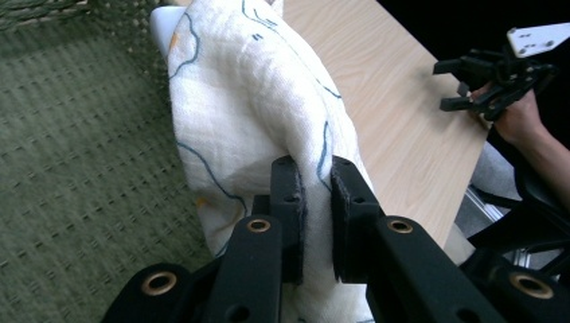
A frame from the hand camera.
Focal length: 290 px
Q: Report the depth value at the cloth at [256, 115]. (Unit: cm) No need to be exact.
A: 10 centimetres
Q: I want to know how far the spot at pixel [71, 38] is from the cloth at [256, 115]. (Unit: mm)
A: 288 millimetres
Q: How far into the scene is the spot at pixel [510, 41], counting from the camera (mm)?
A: 418 millimetres
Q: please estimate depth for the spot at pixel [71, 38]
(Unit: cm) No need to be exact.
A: 28 centimetres
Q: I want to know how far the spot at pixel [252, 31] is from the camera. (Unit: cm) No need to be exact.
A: 10 centimetres
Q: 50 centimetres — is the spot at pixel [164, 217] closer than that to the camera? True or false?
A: true
